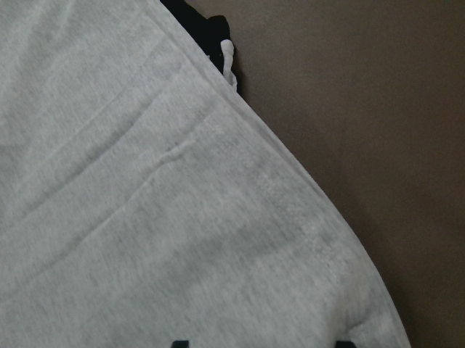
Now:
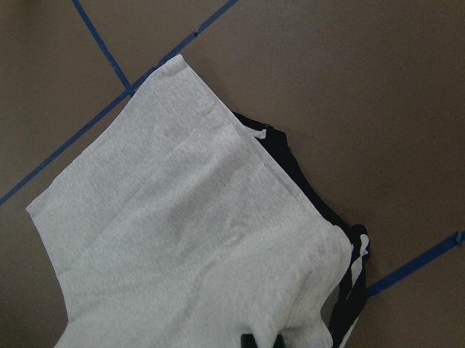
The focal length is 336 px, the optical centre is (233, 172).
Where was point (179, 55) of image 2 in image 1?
out of view
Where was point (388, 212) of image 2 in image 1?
out of view
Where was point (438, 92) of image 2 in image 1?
out of view
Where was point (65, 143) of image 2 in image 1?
out of view
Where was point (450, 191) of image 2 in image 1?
out of view
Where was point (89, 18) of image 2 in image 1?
out of view
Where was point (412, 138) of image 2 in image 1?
out of view
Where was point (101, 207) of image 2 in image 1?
out of view
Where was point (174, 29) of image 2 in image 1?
out of view
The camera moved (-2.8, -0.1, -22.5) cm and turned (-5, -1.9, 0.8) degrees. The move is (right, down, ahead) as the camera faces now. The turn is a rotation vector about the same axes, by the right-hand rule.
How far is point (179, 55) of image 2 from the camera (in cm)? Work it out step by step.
In image 1: out of view, so can't triangulate
Depth ≈ 46.0 cm
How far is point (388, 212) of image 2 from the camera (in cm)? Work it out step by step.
In image 1: out of view, so can't triangulate
Depth ≈ 35.9 cm
